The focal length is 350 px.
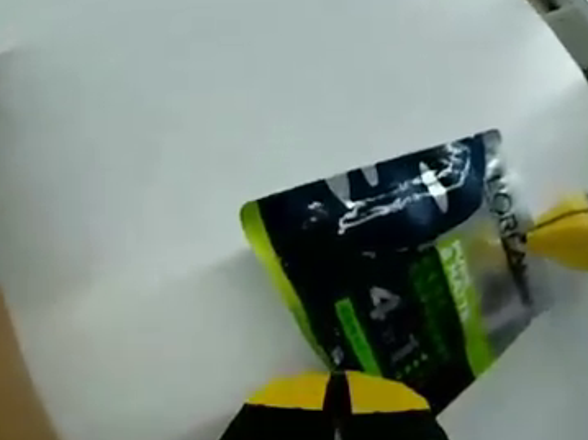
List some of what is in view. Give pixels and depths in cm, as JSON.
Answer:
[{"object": "white table", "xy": [207, 59], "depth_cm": 17.8}, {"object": "soft pouch", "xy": [390, 282], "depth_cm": 13.4}]

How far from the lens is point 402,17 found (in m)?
0.25

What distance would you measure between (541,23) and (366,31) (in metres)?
0.42

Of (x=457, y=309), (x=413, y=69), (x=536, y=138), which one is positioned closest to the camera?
(x=457, y=309)

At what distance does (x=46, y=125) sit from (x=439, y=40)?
0.30 metres

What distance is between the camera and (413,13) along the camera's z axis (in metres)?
0.26

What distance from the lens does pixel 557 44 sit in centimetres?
38.1

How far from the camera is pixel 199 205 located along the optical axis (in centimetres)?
15.1

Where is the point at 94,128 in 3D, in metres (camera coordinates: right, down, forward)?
(-0.100, -0.044, 0.147)

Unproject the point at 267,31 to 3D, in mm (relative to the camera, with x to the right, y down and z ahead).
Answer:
(-20, -119, 198)

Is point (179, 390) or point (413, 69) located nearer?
point (179, 390)

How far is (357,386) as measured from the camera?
0.322ft

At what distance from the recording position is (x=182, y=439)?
11.6 cm

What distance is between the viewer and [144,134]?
154 millimetres

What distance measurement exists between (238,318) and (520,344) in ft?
0.56

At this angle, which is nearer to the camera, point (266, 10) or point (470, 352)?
point (470, 352)

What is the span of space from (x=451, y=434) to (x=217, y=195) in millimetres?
170

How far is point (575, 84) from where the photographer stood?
1.141 feet
